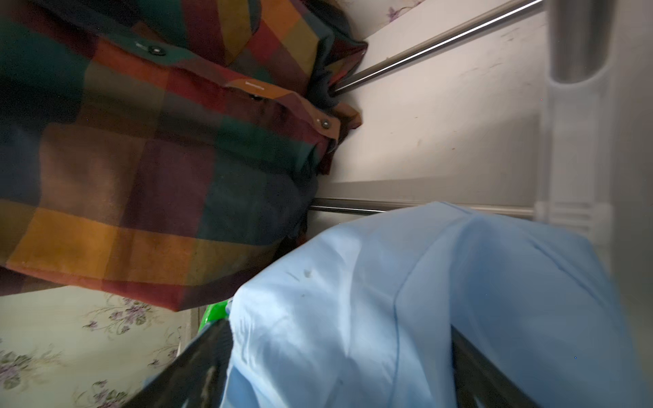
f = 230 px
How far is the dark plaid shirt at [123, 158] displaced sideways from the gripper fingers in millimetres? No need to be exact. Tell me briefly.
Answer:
Close to 152mm left.
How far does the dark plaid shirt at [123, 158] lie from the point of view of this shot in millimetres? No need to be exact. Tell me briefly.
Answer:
It's roughly 167mm from the lens.
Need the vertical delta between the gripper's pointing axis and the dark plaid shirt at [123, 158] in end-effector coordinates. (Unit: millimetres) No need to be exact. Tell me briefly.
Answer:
Roughly 40mm up.
